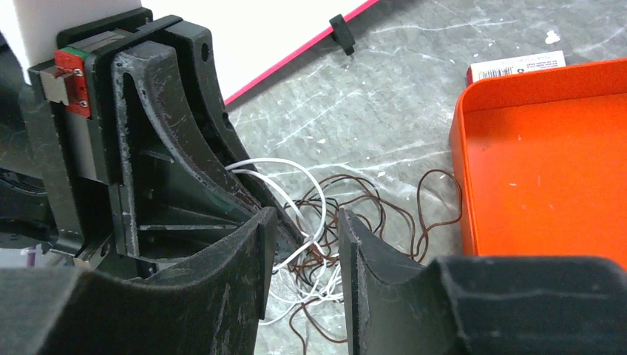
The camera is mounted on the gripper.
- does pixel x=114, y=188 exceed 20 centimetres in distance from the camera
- No
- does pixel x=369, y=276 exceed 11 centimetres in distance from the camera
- No
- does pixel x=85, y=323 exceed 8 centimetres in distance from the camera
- No
